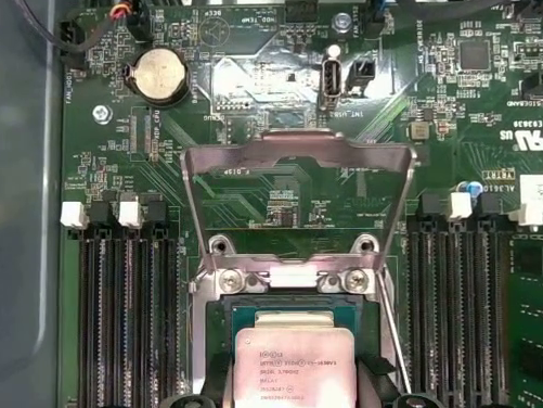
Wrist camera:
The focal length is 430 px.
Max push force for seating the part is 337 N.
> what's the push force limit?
337 N
> From the camera, how far is the spot at column 398, row 396? A rough figure will do.
12 cm
> Tell me how far into the scene the socket located at column 217, row 323 sits, measured from the camera. A rough figure will do.
16 cm
> the depth at the spot at column 157, row 194? A rough figure will do.
17 cm
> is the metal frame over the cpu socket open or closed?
Open, swung up
> What is the depth value of the spot at column 138, row 12? A rough figure will do.
16 cm
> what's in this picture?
A green motherboard seen from above, with an Intel processor at the CPU socket, a raised metal retention frame, memory slots on both sides and a coin cell battery.
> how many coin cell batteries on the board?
There is one coin cell battery.
